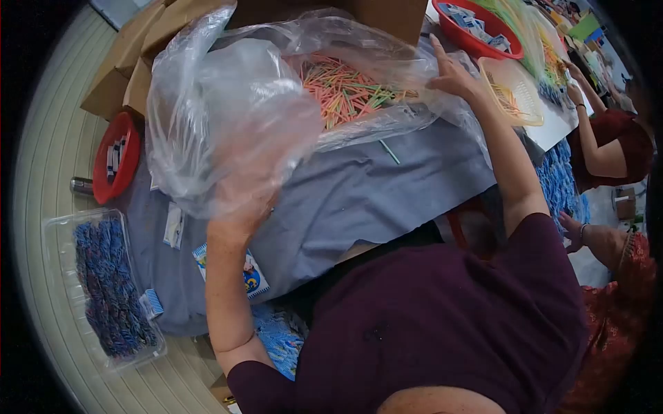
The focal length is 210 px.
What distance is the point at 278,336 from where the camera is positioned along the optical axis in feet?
1.71

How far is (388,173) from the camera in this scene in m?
0.38

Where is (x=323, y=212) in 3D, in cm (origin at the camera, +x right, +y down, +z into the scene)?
(-2.8, 0.6, 37.3)

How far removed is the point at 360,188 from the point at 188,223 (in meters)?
0.39

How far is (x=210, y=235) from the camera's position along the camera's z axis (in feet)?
0.68

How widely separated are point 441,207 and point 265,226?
1.088 ft

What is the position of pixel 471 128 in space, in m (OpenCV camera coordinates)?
(0.271, -0.165, 0.352)

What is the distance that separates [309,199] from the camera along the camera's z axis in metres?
0.38

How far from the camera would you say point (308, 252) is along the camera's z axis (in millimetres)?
368

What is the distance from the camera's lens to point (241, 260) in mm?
231

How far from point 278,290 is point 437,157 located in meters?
0.40

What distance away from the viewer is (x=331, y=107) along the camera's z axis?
37.8 centimetres

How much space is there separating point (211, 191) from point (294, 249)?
23.6cm

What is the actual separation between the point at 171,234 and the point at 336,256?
374 mm

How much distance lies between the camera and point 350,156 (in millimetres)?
382

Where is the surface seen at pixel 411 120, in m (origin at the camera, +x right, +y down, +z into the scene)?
(0.123, -0.152, 0.327)

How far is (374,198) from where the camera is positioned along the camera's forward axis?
37.3cm
